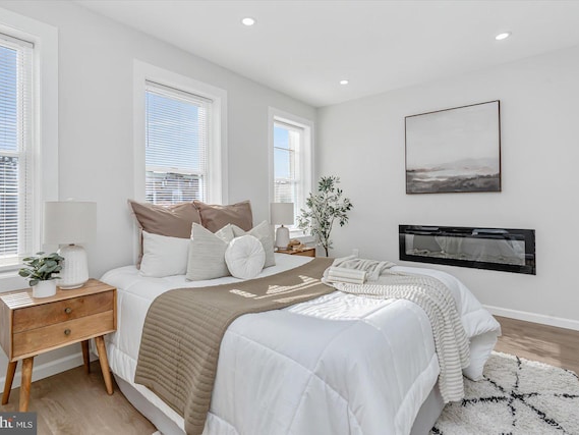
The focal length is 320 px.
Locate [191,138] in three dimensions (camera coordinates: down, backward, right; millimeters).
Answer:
(-812, -3286, -996)

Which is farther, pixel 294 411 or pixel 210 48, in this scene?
pixel 210 48

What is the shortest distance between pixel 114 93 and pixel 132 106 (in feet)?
0.53

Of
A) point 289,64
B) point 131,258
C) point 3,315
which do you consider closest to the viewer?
point 3,315

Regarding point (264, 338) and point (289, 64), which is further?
point (289, 64)

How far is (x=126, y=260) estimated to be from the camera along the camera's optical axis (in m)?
2.69

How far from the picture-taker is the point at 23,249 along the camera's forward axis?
224cm

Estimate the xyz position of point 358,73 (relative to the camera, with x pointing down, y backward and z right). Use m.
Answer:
(-1.64, -3.65, 0.79)

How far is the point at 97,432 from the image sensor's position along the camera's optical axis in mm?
1724

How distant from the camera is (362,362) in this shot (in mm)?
1108

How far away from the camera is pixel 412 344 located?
4.54ft

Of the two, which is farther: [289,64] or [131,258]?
[289,64]

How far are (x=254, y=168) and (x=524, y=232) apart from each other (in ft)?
9.80

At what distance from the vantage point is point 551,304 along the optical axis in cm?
321

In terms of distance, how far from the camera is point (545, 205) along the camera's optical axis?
3211mm

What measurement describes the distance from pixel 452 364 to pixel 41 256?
2.65 meters

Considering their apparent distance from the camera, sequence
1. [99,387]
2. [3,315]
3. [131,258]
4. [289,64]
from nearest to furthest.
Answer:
1. [3,315]
2. [99,387]
3. [131,258]
4. [289,64]

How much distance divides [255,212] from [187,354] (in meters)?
2.52

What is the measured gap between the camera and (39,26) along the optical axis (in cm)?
222

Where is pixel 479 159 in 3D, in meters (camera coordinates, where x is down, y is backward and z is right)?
(-0.65, -3.55, 2.12)

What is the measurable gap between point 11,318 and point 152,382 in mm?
822

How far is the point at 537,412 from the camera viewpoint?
1840 millimetres

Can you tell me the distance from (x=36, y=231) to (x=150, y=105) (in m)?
1.41
